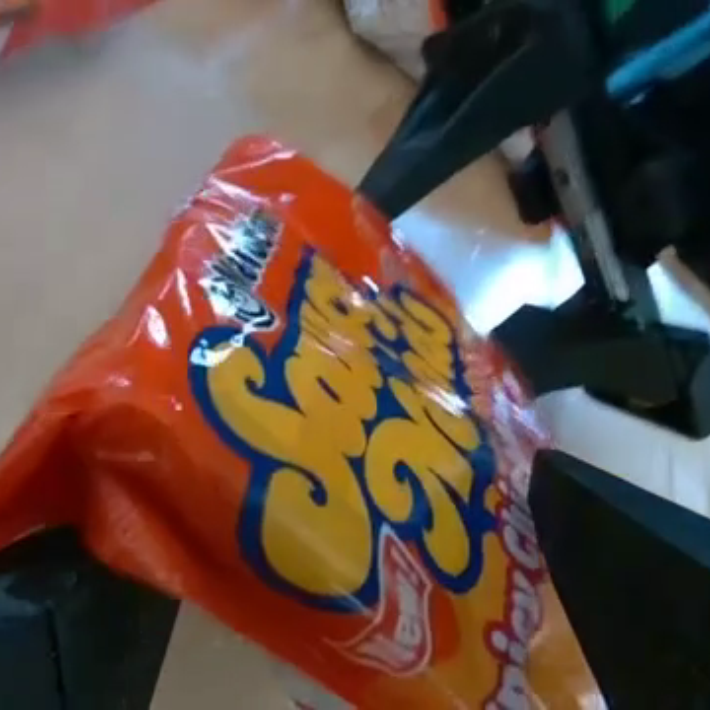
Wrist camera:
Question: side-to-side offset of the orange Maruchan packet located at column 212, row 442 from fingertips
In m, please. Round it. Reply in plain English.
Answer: To be in line with the orange Maruchan packet located at column 212, row 442, the fingertips should slide 0.02 metres left.

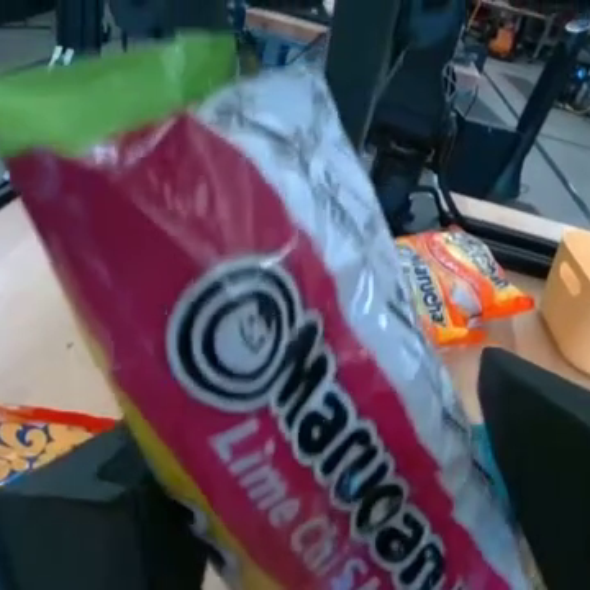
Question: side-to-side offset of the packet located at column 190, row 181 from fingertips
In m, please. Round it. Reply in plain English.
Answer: To be in line with the packet located at column 190, row 181, the fingertips should slide 0.02 metres left.

